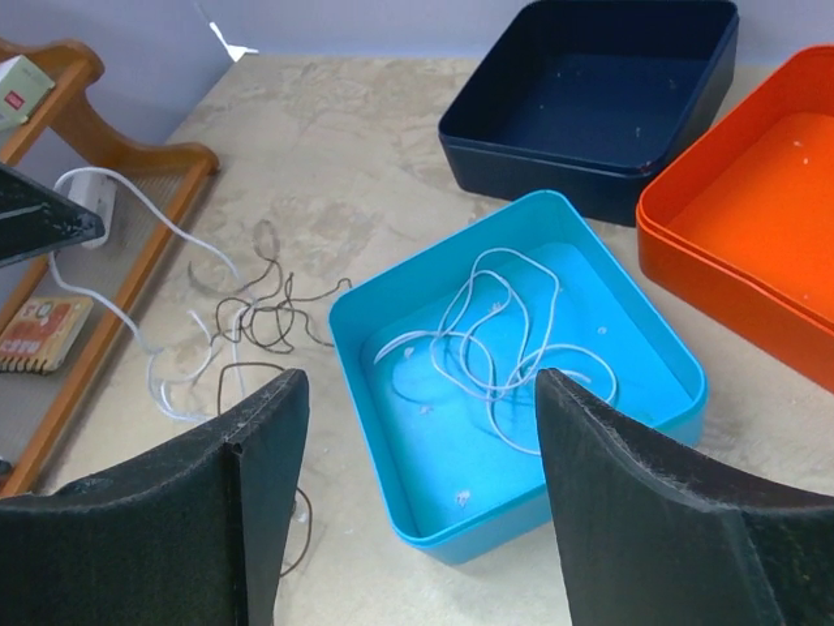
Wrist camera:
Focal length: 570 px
The light blue tray seen at (463, 485) lies to the gripper's right.
Straight-line range from the fingertips to the orange tray seen at (804, 211): 0.350 meters.
In the pointing direction, the distance still to close between the jaws and the light blue tray seen at (463, 485) is 0.060 meters.
